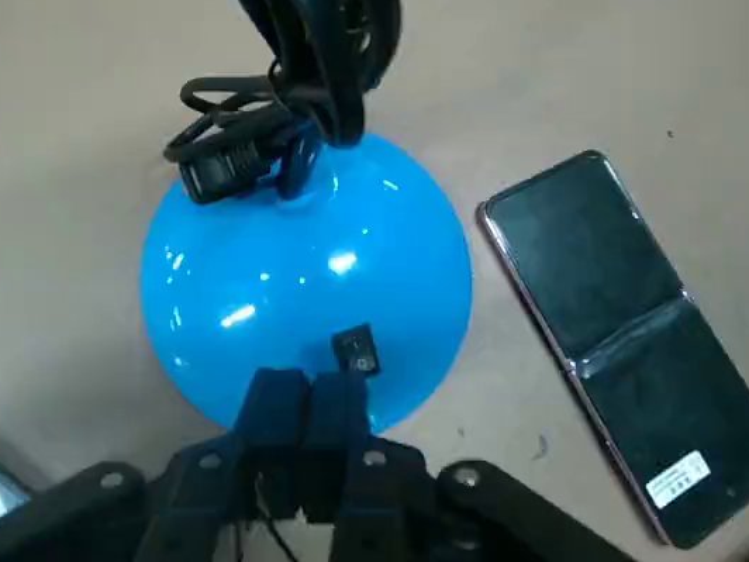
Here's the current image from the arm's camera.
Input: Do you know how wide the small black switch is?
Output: 1.4cm
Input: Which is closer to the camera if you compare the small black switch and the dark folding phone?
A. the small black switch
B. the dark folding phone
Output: A.
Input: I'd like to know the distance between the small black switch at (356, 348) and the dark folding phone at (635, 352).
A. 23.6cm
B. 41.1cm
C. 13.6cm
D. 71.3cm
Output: C.
